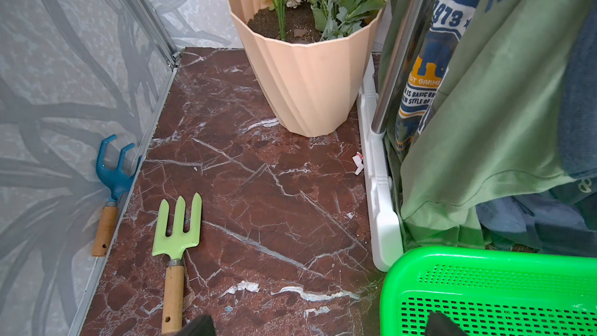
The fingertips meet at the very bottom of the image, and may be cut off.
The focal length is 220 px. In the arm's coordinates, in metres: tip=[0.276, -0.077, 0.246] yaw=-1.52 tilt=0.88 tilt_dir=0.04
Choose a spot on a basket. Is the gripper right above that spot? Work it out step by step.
Basket: at (549, 312)
Spot straight below the gripper: (316, 311)
Offset right in the image ≈ 0.320 m
Offset up in the image ≈ -0.001 m
Image right, in the arm's axes = (cos(yaw), sin(yaw)) = (cos(-1.52), sin(-1.52)) = (0.051, -0.999)
Image up, in the arm's axes = (-sin(yaw), cos(yaw)) = (0.999, 0.051)
Move = offset right × image right + offset up × image up = 0.320 × (0.051, -0.999) + (-0.001) × (0.999, 0.051) = (0.015, -0.320) m
Goal = tip + move = (0.276, -0.077) + (0.015, -0.320) = (0.291, -0.397) m
Distance to move = √(0.015² + (-0.320)²) = 0.320 m
Lined up (within 0.02 m)? 0.320 ≥ 0.02, so no
